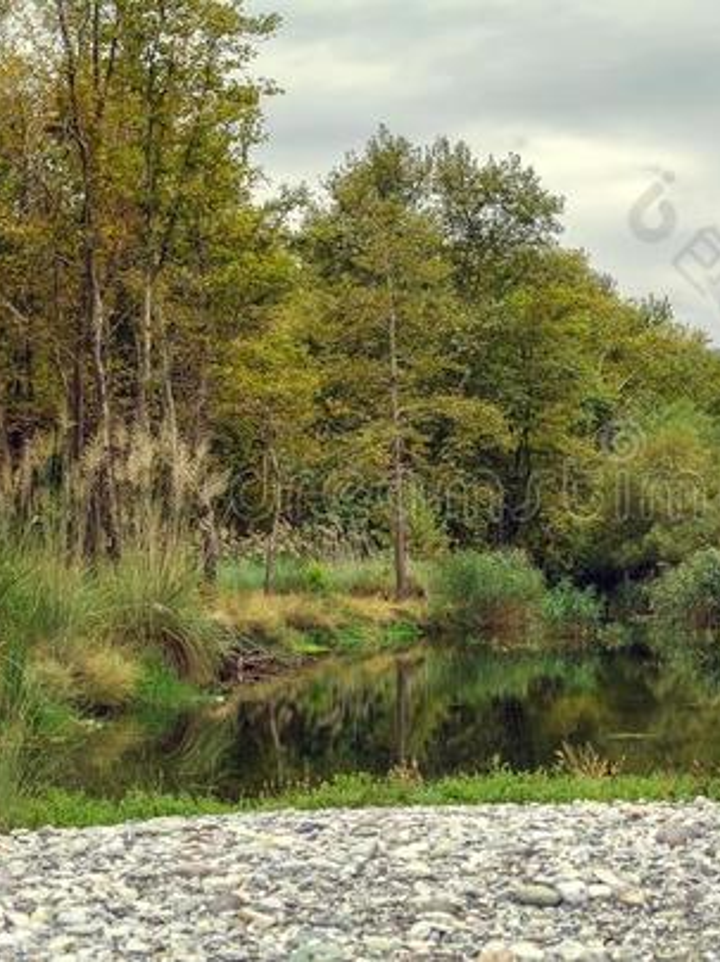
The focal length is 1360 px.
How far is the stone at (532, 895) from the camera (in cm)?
648.4
